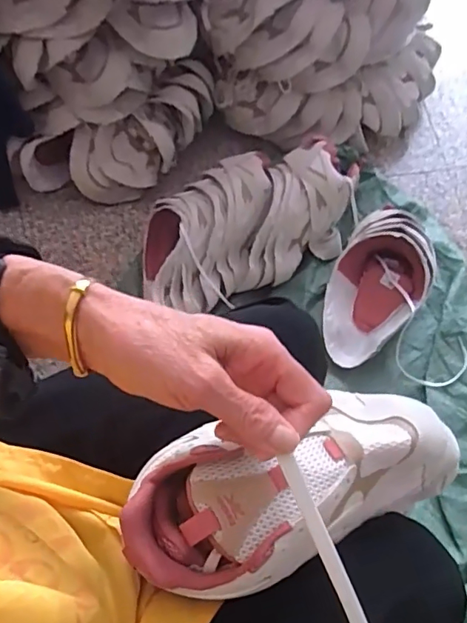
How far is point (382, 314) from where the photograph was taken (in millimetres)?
919

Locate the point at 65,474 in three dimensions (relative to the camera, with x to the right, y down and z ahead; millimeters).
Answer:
(-126, 124, 364)

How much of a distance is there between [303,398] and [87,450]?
0.606ft

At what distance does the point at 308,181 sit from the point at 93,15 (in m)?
0.40

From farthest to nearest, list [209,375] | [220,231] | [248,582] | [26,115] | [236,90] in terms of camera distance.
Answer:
[236,90] → [26,115] → [220,231] → [248,582] → [209,375]

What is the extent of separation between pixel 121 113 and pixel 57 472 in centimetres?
79.0

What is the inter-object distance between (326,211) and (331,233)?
0.240ft

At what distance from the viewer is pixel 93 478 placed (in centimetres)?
36.5

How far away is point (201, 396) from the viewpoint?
0.806 feet

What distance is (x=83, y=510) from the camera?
35.0 centimetres

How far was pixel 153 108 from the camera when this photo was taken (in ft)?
3.51

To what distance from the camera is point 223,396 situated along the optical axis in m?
0.25

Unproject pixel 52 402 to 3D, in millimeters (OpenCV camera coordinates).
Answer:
(-138, 74, 386)

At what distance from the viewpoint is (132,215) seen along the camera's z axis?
1.10 meters

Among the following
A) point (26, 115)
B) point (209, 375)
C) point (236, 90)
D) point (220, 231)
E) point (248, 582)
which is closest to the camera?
point (209, 375)

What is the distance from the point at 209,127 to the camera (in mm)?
1168

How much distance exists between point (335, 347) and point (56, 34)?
646mm

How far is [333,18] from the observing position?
3.182 feet

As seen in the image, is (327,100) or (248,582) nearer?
(248,582)

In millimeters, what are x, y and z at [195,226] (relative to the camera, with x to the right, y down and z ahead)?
(-62, -123, 905)

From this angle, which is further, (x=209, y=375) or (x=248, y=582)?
(x=248, y=582)

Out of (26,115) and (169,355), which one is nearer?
(169,355)

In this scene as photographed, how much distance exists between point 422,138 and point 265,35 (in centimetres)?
43.9
